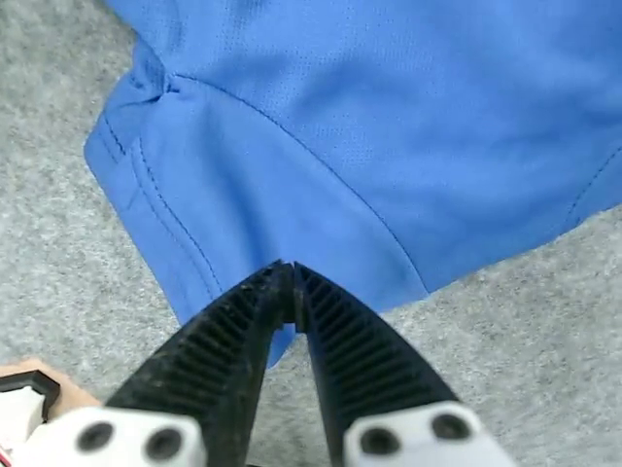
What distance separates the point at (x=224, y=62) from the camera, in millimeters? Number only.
155
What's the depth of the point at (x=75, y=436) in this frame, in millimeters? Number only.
73
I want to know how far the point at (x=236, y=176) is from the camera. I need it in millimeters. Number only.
174
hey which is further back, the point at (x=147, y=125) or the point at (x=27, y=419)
point at (x=27, y=419)
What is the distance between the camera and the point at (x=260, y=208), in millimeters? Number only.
180
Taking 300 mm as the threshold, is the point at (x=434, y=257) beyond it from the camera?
nope
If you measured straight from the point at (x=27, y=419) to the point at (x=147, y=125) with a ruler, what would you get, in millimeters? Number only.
148
